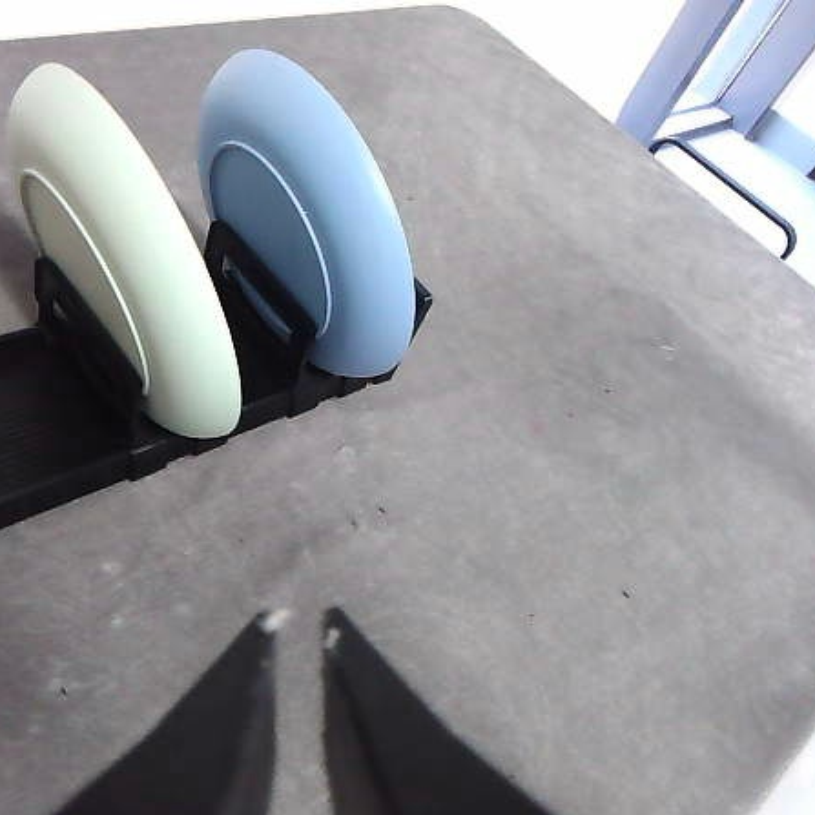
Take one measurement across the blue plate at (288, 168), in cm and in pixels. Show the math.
Physical size ≈ 18.1 cm
Edges: (215, 73), (405, 349)
Apparent size = sqrt((405 - 215)^2 + (349 - 73)^2) = 335 px
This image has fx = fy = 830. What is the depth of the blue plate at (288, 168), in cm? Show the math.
Depth = focal length * physical size / apparent size = 830 * 18.1 / 335 = 44.8 cm
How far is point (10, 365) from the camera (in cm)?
49.2
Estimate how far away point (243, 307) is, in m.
0.555
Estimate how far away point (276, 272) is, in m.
0.491
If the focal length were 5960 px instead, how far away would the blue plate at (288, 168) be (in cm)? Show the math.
Depth = focal length * physical size / apparent size = 5960 * 18.1 / 335 = 322.0 cm
